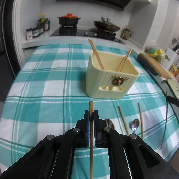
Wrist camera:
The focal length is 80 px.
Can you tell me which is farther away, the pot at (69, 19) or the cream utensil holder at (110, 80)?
That would be the pot.
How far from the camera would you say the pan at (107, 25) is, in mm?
Roughly 648 mm from the viewpoint.
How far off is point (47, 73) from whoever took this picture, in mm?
Depth: 345 mm.
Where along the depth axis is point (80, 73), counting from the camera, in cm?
37.7 cm from the camera.
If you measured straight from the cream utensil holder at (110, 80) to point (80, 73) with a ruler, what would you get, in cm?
It comes to 17.9 cm.
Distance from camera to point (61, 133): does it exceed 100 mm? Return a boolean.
true
